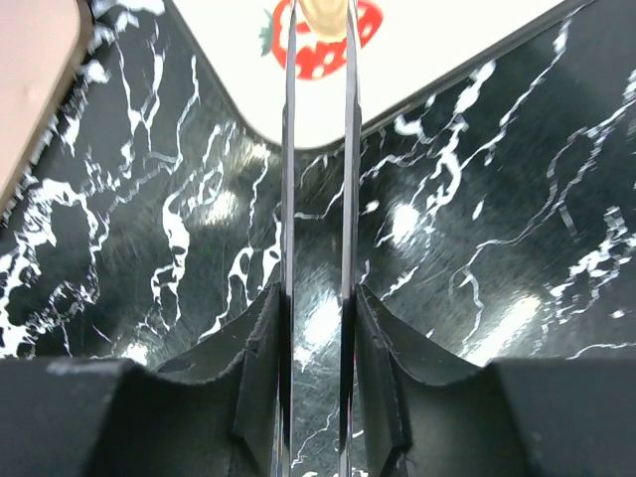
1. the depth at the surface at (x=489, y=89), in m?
0.21 meters
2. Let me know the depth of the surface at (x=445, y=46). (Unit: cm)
20 centimeters
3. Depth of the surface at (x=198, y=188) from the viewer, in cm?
23 centimeters
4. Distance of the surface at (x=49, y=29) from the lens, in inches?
8 inches
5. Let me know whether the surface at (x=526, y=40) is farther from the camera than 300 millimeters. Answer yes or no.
No
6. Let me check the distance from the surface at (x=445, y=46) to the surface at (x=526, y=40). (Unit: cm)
4 centimeters
